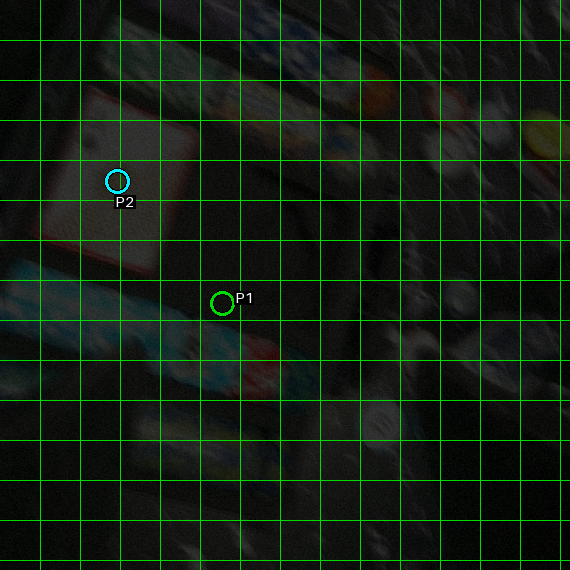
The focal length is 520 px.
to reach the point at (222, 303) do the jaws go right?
No.
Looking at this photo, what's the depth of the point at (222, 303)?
About 0.315 metres.
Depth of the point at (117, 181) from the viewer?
About 0.287 metres.
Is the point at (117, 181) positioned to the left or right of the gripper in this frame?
Left.
